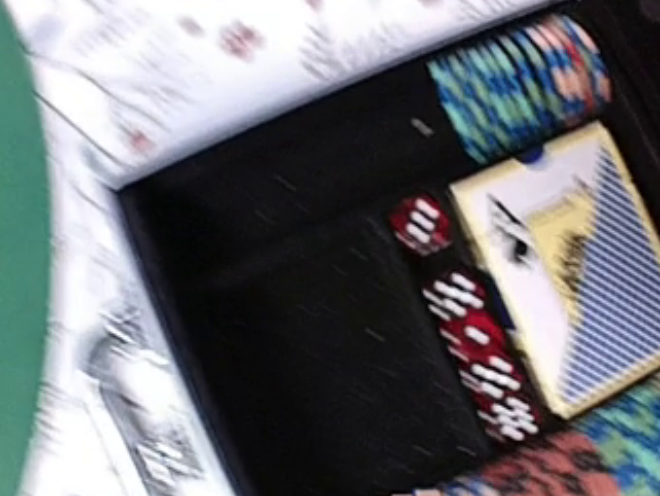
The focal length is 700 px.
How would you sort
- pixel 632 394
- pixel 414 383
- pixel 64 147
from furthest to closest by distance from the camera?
1. pixel 64 147
2. pixel 414 383
3. pixel 632 394

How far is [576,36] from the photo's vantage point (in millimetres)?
242

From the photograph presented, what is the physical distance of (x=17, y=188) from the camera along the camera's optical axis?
0.276 meters

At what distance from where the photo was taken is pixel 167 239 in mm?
245

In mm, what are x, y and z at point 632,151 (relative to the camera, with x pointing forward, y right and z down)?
(247, 114, -36)

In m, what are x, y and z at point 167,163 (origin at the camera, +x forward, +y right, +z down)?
(0.248, -0.059, -0.030)

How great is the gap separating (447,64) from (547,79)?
0.037m

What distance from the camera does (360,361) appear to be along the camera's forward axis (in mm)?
259

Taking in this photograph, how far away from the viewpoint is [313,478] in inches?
9.89

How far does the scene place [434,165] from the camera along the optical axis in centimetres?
25.7

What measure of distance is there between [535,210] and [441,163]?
3.9cm

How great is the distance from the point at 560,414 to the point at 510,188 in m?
0.083

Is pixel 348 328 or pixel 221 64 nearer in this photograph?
pixel 348 328

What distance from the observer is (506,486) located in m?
0.219

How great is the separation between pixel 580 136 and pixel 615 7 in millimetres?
54

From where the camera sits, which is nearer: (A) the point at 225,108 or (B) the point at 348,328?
(B) the point at 348,328

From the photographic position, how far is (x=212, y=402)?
227 millimetres

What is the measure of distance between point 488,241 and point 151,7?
17.7 cm

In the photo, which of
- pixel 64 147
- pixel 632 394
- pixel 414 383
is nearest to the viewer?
pixel 632 394

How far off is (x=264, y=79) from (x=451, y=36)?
7.9 cm

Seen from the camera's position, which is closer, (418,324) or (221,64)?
(418,324)

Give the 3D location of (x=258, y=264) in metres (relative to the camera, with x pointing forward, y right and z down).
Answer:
(0.253, -0.026, 0.006)

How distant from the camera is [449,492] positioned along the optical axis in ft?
0.737
